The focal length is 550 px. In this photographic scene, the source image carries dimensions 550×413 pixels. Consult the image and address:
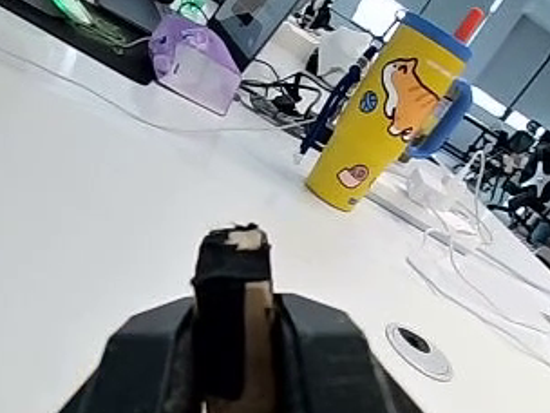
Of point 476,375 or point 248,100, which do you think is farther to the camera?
point 248,100

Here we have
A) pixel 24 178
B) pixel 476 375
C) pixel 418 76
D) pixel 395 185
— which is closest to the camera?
pixel 24 178

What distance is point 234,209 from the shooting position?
46.6 centimetres

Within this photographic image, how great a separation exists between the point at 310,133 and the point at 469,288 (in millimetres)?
261

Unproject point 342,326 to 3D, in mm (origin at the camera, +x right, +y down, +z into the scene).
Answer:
(10, 18, 80)

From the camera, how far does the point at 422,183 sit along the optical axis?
785 millimetres

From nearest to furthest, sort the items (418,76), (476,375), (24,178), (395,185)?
(24,178) → (476,375) → (418,76) → (395,185)

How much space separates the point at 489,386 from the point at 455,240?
1.266ft

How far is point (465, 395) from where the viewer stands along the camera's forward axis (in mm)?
397

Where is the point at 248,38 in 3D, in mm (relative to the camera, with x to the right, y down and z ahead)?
(-49, -291, 1007)

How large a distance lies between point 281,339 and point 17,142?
0.33 meters

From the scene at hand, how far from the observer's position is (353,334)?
0.256 feet

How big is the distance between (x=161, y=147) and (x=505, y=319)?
0.42 meters

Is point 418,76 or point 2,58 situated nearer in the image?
point 2,58

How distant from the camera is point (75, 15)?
2.242 feet

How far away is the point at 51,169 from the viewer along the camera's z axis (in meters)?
0.35

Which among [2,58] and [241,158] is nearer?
[2,58]

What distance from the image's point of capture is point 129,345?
0.249 ft

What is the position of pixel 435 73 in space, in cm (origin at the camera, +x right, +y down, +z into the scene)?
(16.2, -13.3, 59.6)

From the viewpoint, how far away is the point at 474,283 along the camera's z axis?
2.256 ft

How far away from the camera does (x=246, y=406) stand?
0.08 m

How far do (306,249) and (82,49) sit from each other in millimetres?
355
